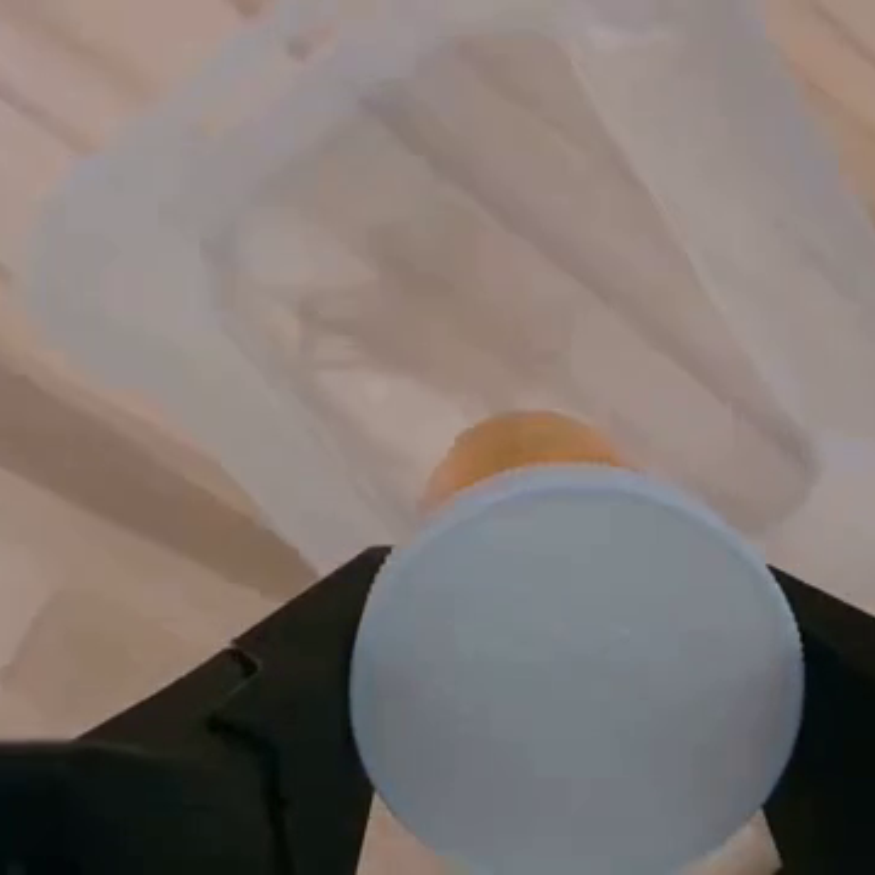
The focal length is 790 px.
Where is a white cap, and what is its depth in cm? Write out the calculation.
Pixel: (572, 638)
Endpoints: (384, 561), (767, 797)
Size in pixels = √((767 − 384)² + (797 − 561)²) = 450 px
Real size ≈ 4.5 cm
Depth = focal length × real size / size in pixels = 790 × 4.5 / 450 = 7.9 cm
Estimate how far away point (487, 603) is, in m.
0.074
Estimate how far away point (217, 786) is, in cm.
5.0
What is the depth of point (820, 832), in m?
0.077
